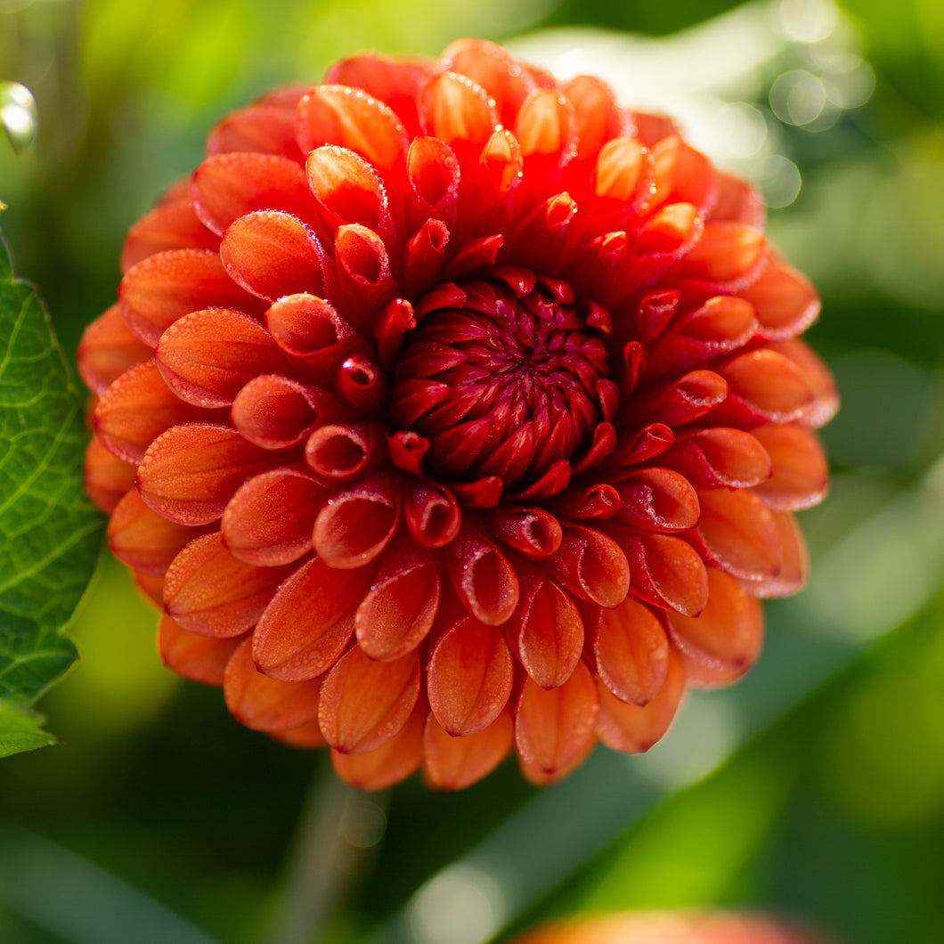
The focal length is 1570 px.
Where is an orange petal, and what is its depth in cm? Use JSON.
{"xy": [199, 470], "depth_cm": 19.2}
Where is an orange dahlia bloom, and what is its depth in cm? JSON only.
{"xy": [459, 420], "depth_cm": 20.1}
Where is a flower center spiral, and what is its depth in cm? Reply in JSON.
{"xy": [500, 379], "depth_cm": 20.5}
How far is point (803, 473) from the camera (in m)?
0.213
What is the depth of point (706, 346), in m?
0.204
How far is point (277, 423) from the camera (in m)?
0.191
